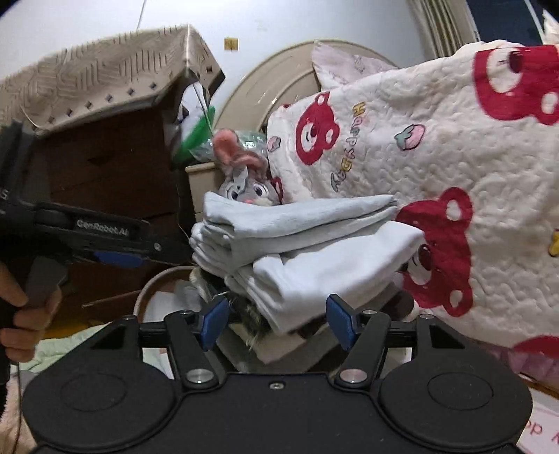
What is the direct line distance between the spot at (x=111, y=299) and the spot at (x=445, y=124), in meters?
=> 0.883
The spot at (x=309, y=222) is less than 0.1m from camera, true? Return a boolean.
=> False
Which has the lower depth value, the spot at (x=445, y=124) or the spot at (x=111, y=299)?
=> spot at (x=445, y=124)
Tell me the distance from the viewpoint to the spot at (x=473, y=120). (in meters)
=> 0.308
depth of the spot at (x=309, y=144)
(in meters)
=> 0.762
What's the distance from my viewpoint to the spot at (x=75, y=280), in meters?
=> 0.545
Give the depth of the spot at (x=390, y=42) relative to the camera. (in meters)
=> 1.418
